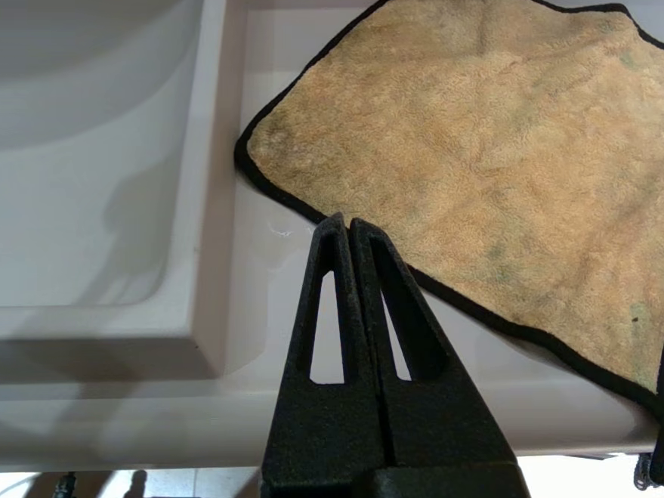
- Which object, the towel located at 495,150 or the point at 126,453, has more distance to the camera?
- the towel located at 495,150
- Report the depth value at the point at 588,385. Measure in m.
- 0.254 m
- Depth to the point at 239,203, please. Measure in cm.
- 31.3 cm
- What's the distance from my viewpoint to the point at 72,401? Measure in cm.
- 25.4 cm
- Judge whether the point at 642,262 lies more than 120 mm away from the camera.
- yes
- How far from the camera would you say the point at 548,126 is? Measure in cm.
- 33.7 cm
